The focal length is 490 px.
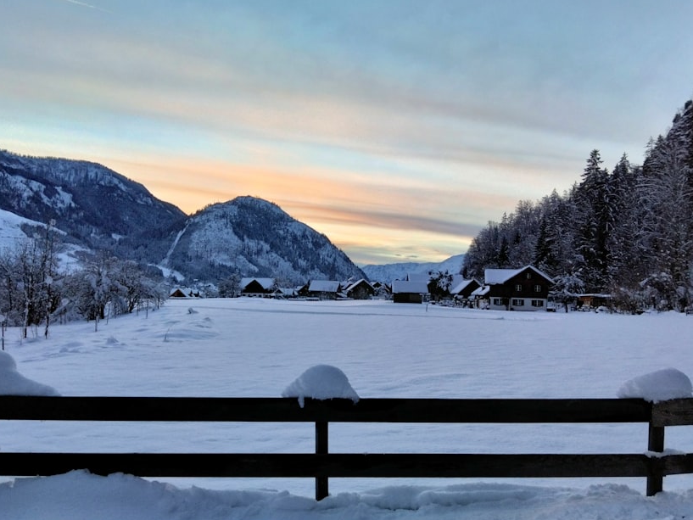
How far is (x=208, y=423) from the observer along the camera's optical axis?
9204 millimetres

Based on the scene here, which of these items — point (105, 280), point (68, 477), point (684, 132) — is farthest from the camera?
point (684, 132)

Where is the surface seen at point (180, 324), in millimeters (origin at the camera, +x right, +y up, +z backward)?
(-10215, -3964, -30331)

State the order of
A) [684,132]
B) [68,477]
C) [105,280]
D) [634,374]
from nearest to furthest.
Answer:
[68,477], [634,374], [105,280], [684,132]

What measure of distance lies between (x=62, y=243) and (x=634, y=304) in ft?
172

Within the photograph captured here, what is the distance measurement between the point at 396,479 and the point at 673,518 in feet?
11.1

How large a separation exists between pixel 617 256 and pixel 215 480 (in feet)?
222

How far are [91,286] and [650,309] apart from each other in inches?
2004

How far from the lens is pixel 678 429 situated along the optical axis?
894 cm

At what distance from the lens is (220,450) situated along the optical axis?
727 centimetres

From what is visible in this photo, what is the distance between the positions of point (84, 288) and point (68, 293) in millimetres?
2180

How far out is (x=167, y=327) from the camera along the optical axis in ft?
96.7

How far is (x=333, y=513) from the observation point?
390cm

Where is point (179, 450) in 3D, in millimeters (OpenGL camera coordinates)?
(-2424, -2768, -7171)

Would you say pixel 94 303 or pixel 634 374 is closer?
pixel 634 374

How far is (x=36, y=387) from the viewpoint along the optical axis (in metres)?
4.02

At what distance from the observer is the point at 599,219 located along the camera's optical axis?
6682 centimetres

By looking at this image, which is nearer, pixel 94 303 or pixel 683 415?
pixel 683 415

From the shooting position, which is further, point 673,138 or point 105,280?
point 673,138

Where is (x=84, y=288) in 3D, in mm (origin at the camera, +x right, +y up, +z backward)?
(-23597, -2602, -44450)

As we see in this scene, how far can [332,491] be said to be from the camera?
18.2 ft

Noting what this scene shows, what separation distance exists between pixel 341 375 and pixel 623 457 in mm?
2516

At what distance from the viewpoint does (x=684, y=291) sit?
44.4 meters
